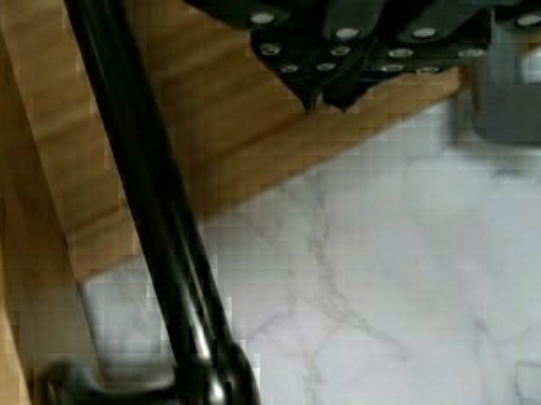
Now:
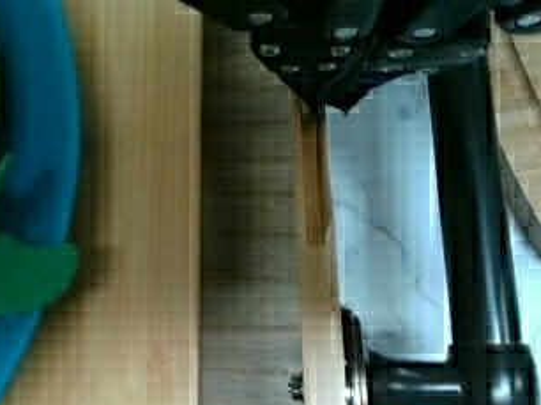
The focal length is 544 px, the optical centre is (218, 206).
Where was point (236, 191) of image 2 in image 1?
out of view
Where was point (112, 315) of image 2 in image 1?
out of view
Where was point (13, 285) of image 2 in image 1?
out of view
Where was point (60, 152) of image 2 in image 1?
out of view
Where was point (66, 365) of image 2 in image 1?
out of view
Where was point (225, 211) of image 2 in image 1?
out of view
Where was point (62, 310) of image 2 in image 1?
out of view
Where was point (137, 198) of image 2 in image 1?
out of view
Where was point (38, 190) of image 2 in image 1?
out of view
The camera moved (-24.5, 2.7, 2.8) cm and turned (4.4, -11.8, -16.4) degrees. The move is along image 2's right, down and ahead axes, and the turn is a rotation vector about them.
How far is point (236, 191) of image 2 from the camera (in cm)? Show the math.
In image 1: out of view, so can't triangulate
Estimated depth ≈ 27.0 cm
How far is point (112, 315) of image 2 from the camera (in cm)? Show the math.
In image 1: out of view, so can't triangulate
Estimated depth ≈ 15.7 cm
